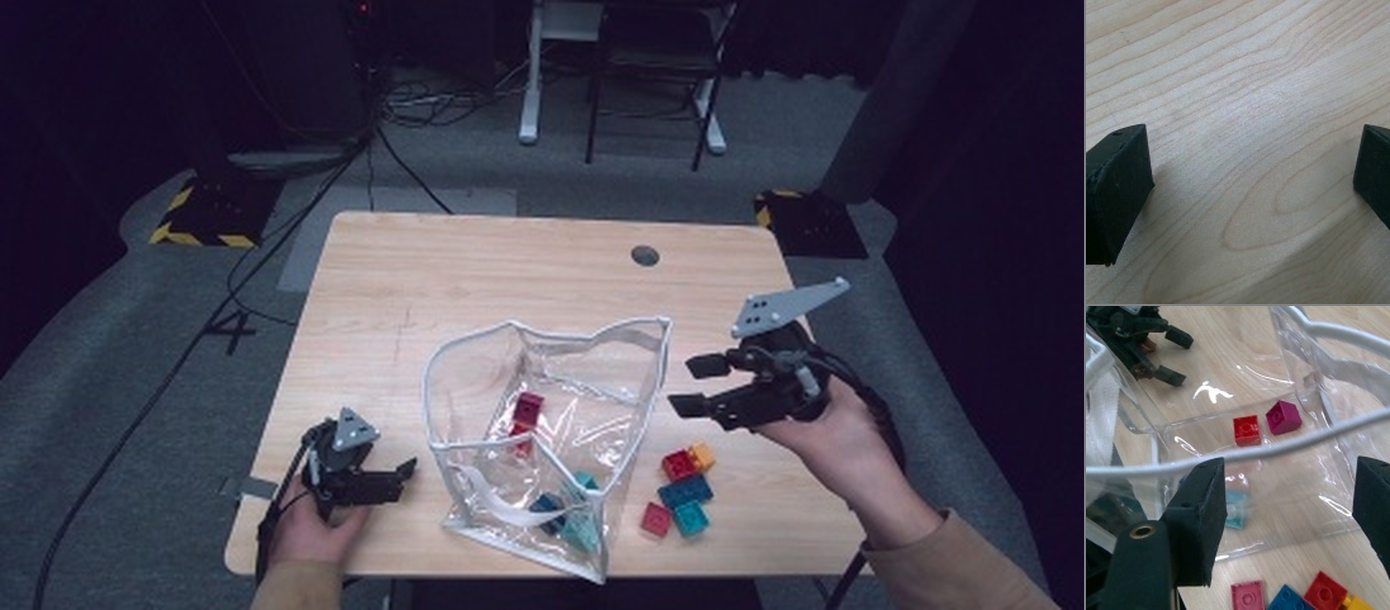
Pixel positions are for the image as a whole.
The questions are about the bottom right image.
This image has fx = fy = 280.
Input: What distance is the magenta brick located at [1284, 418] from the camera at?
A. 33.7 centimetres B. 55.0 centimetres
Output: A
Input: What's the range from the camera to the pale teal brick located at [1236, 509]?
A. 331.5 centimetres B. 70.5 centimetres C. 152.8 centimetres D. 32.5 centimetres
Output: D
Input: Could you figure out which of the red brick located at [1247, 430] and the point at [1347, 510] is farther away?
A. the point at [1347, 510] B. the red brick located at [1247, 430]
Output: B
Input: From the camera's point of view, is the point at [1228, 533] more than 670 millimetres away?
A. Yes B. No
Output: B
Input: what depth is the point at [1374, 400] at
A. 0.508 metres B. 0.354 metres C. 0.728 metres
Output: B
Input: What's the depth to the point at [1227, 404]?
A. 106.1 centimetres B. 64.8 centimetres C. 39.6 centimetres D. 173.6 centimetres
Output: C
